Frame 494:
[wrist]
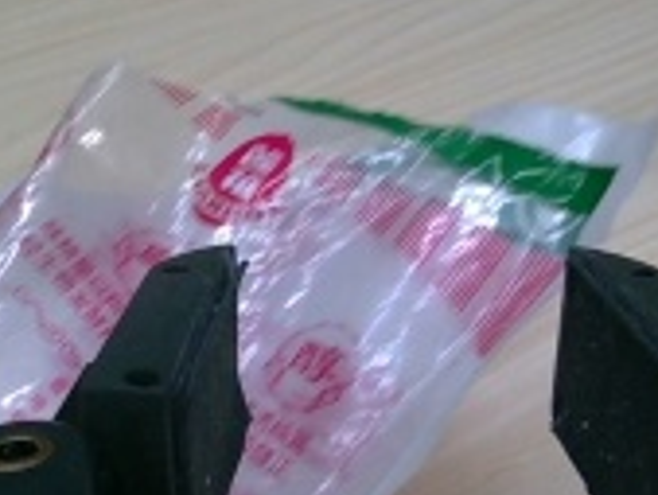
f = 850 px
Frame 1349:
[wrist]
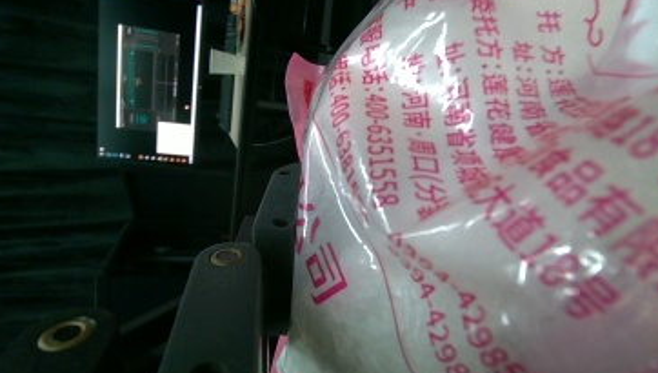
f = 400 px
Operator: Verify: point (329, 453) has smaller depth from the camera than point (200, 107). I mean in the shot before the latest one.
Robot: yes
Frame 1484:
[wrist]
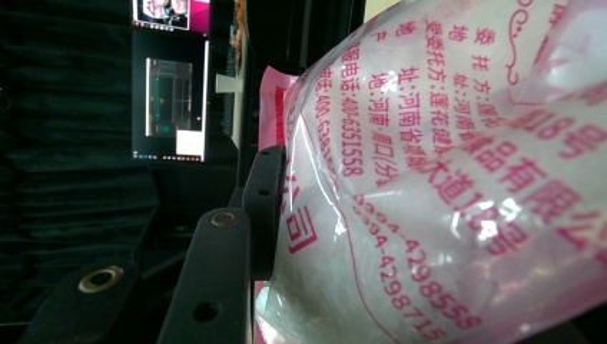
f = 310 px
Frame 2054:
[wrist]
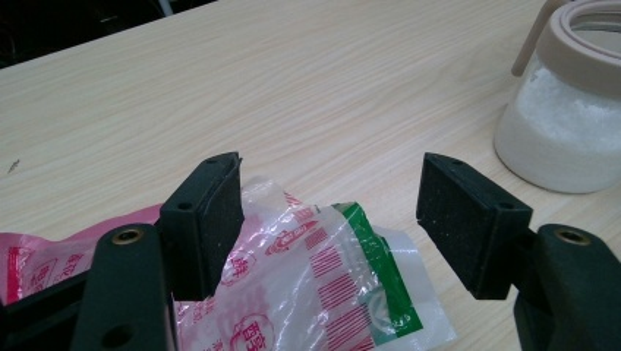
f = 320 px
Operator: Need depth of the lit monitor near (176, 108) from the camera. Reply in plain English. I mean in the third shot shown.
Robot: The camera is 1494 millimeters from the lit monitor near (176, 108).
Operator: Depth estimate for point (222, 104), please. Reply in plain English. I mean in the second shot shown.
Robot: Around 1482 millimeters.
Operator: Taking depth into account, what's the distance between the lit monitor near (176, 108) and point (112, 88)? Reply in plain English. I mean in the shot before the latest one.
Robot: About 411 millimeters, straight-line.
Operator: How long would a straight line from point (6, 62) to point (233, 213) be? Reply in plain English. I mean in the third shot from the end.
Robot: Roughly 1148 millimeters.
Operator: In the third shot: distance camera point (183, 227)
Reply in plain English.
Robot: Its depth is about 1702 millimeters.
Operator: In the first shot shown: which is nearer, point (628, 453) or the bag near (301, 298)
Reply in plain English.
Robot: That's point (628, 453).
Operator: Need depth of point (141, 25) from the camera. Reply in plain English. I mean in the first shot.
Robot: Approximately 335 millimeters.
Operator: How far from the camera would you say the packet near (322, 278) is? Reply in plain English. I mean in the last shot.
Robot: Approximately 128 millimeters.
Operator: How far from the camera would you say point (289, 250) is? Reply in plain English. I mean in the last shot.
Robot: Estimated at 142 millimeters.
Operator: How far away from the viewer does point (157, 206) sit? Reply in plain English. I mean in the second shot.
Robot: Close to 1654 millimeters.
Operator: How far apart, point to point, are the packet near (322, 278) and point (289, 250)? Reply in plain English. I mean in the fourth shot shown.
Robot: approx 21 millimeters
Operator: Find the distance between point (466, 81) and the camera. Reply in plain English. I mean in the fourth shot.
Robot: I'd say 295 millimeters.
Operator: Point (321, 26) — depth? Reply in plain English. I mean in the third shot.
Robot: Close to 1130 millimeters.
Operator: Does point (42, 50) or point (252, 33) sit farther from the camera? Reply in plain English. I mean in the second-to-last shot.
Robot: Point (42, 50), I'd say.
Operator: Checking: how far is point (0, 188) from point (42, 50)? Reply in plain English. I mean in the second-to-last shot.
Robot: Around 728 millimeters, point to point.
